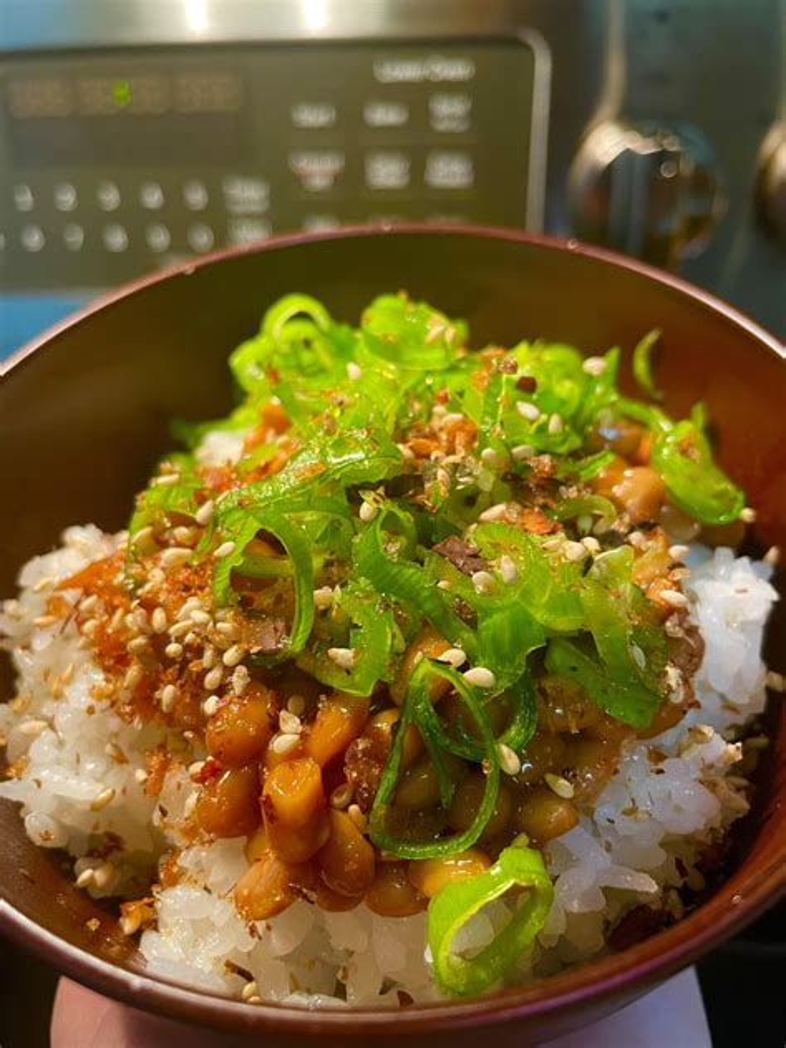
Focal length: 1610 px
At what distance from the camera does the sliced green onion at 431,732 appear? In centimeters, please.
21.0 cm
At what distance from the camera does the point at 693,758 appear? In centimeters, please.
22.7 cm
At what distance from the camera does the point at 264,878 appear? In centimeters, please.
21.1 cm
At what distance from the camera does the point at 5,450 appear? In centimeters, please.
25.4 cm
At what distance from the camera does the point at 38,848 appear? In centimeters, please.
22.8 cm
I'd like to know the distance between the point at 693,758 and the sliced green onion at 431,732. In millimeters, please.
41 mm
